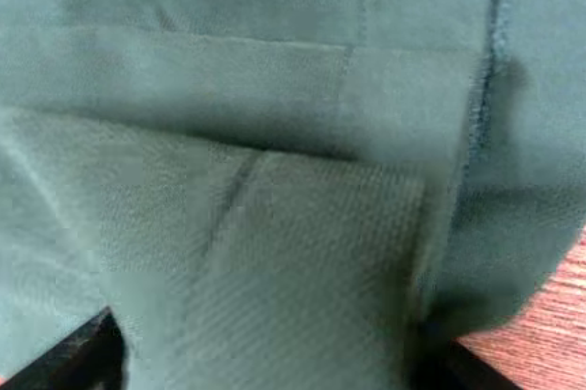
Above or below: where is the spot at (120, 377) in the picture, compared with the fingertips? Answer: below
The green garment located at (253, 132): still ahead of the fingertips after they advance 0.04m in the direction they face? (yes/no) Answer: no
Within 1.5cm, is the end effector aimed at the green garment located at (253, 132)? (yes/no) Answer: no
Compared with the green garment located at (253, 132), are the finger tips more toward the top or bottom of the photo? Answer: bottom
